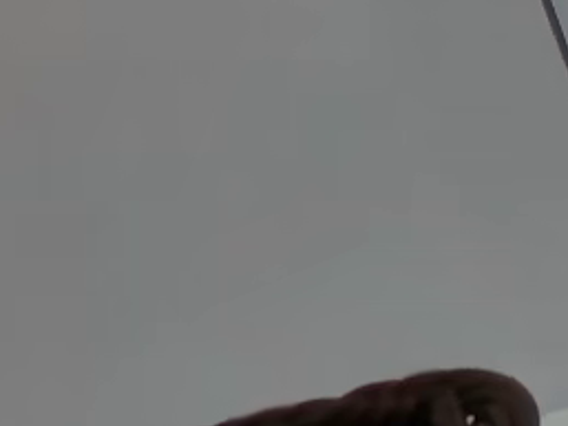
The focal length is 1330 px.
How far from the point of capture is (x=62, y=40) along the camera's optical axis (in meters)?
0.554

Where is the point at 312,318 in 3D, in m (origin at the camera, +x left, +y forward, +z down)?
(-0.012, 0.560, 0.045)

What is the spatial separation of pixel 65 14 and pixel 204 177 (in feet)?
0.275

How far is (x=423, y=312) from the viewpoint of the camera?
54.2 centimetres

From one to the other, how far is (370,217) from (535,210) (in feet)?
0.221

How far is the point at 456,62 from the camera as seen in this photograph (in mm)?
500

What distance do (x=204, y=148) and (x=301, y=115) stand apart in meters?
0.046

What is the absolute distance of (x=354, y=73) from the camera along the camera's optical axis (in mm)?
516

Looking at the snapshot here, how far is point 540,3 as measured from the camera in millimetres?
481

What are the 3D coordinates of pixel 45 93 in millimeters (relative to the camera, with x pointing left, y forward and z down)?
(97, 565, -48)

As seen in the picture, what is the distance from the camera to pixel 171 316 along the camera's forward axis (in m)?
0.584

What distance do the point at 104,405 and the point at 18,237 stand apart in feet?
0.282

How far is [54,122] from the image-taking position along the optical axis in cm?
56.9

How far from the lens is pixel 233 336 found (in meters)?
0.577

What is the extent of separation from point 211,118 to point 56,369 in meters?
0.150

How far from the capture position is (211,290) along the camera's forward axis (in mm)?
573

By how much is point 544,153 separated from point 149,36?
16.2 centimetres

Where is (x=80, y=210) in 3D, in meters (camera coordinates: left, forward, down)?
(0.086, 0.581, -0.001)
